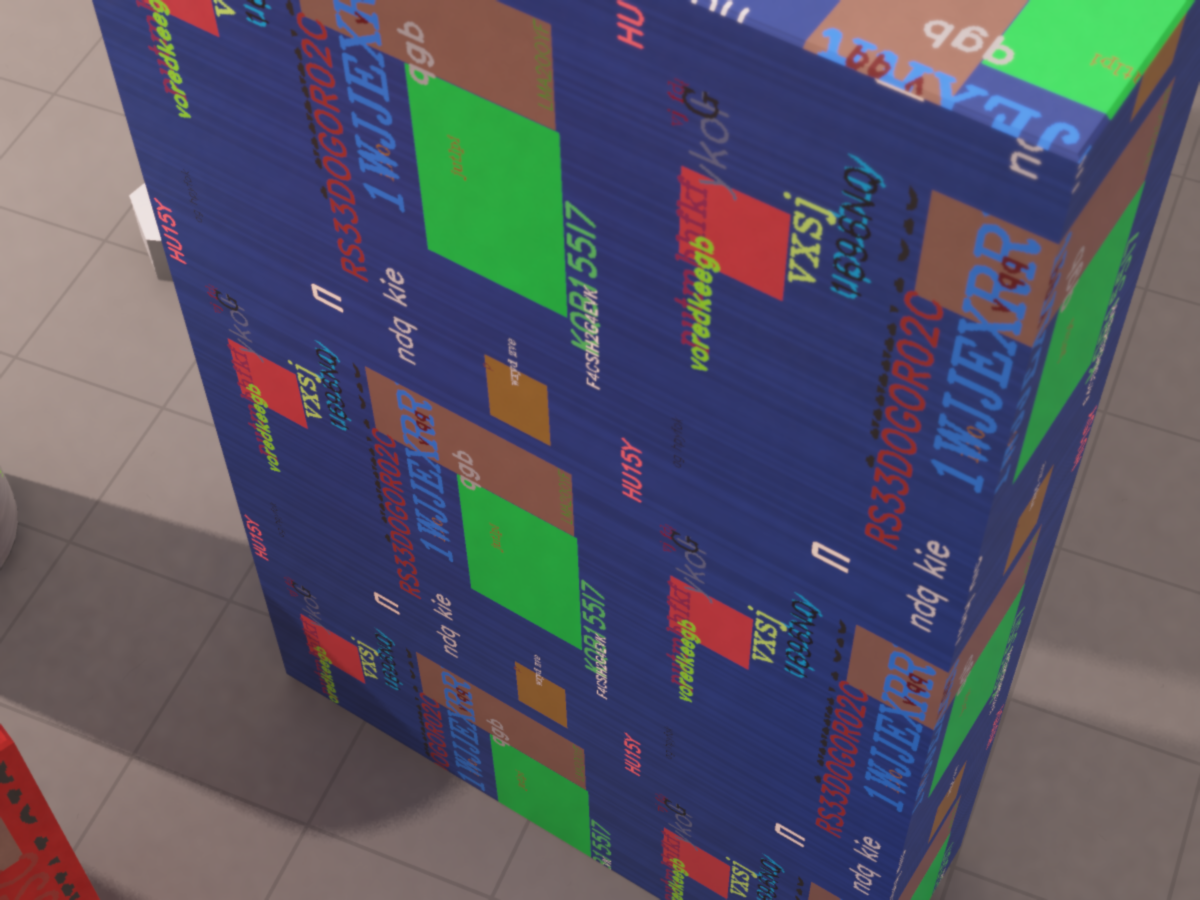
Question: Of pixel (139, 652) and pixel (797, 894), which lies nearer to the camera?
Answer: pixel (797, 894)

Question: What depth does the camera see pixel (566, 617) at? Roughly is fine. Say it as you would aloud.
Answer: four hundred thirty-seven millimetres

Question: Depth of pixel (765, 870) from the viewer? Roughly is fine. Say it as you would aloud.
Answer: four hundred seventy-three millimetres

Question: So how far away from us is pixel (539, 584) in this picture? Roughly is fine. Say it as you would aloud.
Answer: four hundred thirty-three millimetres

